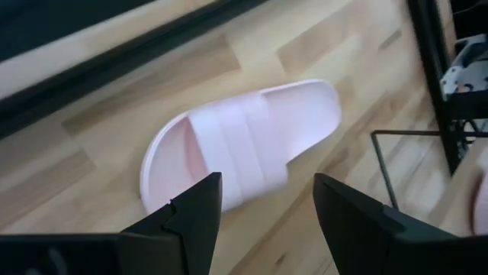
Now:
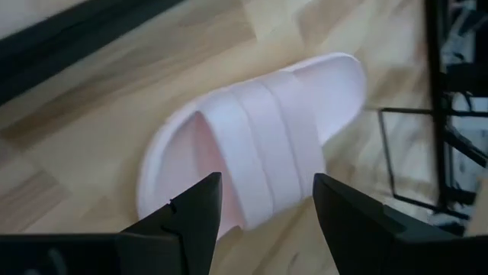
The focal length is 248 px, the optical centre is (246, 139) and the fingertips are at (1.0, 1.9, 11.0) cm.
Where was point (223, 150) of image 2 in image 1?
[202, 149]
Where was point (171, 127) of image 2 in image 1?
[167, 129]
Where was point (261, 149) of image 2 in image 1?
[232, 151]
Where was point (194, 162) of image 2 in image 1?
[184, 156]
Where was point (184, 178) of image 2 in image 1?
[177, 169]
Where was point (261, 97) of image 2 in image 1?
[234, 111]
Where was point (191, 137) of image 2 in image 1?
[183, 137]
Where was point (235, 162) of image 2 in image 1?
[211, 159]
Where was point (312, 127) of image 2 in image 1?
[281, 141]
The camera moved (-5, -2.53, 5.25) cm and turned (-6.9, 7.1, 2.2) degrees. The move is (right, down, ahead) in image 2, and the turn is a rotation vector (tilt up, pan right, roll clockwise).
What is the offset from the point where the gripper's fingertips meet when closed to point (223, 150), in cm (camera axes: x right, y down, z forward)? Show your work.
In image 1: (202, 149)
Lens distortion: small
With the camera's turn undone = (202, 149) rotated by (6.9, -7.1, -2.2) degrees = (169, 121)
Disparity in x = 169 − 223 = -54 px
Pixels from centre = 169 − 246 = -77 px
Depth = (focal length × move right − pixels from centre × move ahead) ÷ disparity = (248 × (-5) − (-77) × 5.25) ÷ (-54) = (-1240 − (-404.25)) ÷ (-54) = -835.75 ÷ (-54) = 15.5 cm
Right of the camera = (x − centre x) × depth ÷ focal length = (223 − 246) × 15.5 ÷ 248 = -1.4 cm
Down from the camera = (y − centre y) × depth ÷ focal length = (150 − 139) × 15.5 ÷ 248 = 0.7 cm
From the fingertips = (right, down, depth) − fingertips = (-1.4, 0.7, 15.5) − (1.0, 1.9, 11.0) = (-2.4, -1.2, 4.5) cm
Would closing now pinch that exact spot? no
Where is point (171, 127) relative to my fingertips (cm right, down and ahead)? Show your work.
In image 1: (167, 129)
Lens distortion: small
With the camera's turn undone = (167, 129) rotated by (6.9, -7.1, -2.2) degrees = (129, 101)
Disparity in x = 129 − 171 = -42 px
Pixels from centre = 129 − 246 = -117 px
Depth = (focal length × move right − pixels from centre × move ahead) ÷ disparity = (248 × (-5) − (-117) × 5.25) ÷ (-42) = (-1240 − (-614.25)) ÷ (-42) = -625.75 ÷ (-42) = 14.9 cm
Right of the camera = (x − centre x) × depth ÷ focal length = (171 − 246) × 14.9 ÷ 248 = -4.5 cm
Down from the camera = (y − centre y) × depth ÷ focal length = (127 − 139) × 14.9 ÷ 248 = -0.7 cm
From the fingertips = (right, down, depth) − fingertips = (-4.5, -0.7, 14.9) − (1.0, 1.9, 11.0) = (-5.5, -2.6, 3.9) cm
Would closing now pinch that exact spot? no
